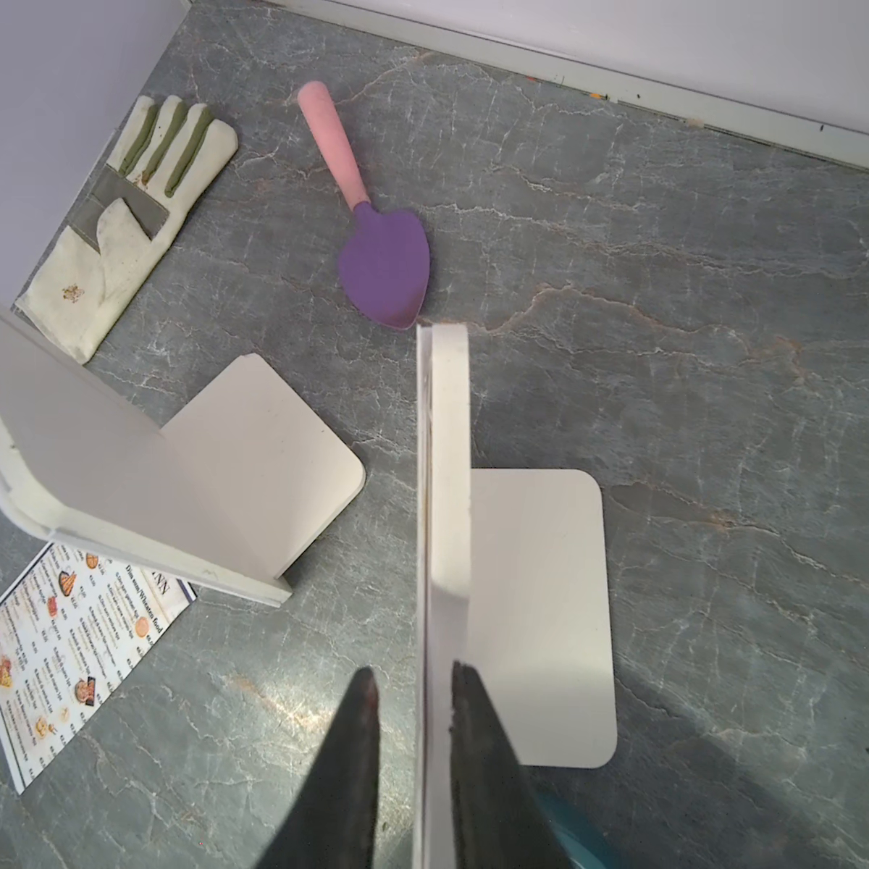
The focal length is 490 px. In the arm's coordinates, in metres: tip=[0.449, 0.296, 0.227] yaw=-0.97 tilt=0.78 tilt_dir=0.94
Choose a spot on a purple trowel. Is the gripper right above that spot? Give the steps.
Purple trowel: pixel (384, 261)
Spot straight below the gripper: (414, 698)
Gap right in the image ≈ -0.087 m
Gap up in the image ≈ 0.227 m
Image right, in the arm's axes = (cos(yaw), sin(yaw)) = (cos(-0.97), sin(-0.97)) = (0.565, -0.825)
Image up, in the arm's axes = (-sin(yaw), cos(yaw)) = (0.825, 0.565)
Move = gap right · image right + gap up · image up = -0.087 · (0.565, -0.825) + 0.227 · (0.825, 0.565) = (0.138, 0.200) m
Goal = tip + move = (0.449, 0.296) + (0.138, 0.200) = (0.587, 0.496) m
Distance to move = √(0.138² + 0.200²) = 0.243 m
Lined up (within 0.02 m)? 0.243 ≥ 0.02, so no
